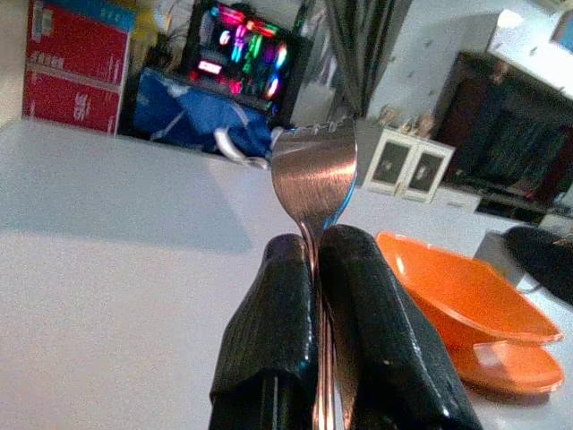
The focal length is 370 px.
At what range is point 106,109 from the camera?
688mm

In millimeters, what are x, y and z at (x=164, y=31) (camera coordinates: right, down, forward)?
(-282, -416, 829)

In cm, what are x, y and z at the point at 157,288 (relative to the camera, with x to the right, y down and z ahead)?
(-11.2, 6.4, 31.3)

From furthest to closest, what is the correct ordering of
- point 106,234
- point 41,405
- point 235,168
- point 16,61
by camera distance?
point 235,168 → point 16,61 → point 106,234 → point 41,405

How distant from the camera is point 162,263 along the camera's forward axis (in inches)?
13.83

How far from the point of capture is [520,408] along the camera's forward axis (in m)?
0.309

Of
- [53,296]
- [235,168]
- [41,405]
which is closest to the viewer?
[41,405]

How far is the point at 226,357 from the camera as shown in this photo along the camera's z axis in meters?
0.063

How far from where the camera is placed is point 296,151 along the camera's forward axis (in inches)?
5.03

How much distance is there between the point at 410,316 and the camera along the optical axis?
0.213ft

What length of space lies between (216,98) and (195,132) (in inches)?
3.91

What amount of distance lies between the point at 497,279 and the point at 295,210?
398mm

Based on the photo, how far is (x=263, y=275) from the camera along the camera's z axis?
7.8 centimetres

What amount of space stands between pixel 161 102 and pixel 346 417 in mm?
848

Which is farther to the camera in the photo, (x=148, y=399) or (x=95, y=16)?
(x=95, y=16)

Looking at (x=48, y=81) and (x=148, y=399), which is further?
(x=48, y=81)

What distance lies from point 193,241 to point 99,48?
46.5 cm

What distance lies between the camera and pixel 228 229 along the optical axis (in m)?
0.468

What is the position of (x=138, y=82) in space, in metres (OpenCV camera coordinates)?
(-0.332, -0.291, 0.808)

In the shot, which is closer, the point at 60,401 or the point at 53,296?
the point at 60,401

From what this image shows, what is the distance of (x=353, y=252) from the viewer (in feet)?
0.268

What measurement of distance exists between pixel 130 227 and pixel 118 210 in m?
0.042

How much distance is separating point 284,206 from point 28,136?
59.0 cm
